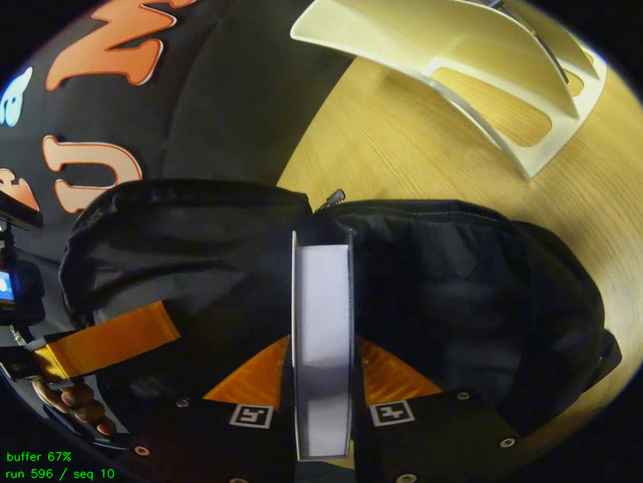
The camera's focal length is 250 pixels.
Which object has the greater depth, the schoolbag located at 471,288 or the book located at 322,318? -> schoolbag
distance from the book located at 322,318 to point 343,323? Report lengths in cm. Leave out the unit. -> 1.2
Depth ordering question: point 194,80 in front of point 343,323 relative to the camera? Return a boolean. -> False
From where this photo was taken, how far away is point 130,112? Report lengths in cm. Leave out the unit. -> 30.4
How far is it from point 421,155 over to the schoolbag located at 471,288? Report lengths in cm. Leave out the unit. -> 17.7
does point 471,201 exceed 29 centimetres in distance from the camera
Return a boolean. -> False
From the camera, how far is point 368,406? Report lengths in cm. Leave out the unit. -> 6.6
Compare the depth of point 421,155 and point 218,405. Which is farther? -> point 421,155
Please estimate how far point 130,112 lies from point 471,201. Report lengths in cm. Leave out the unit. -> 58.3
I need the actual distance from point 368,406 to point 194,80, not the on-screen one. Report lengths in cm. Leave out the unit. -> 54.5
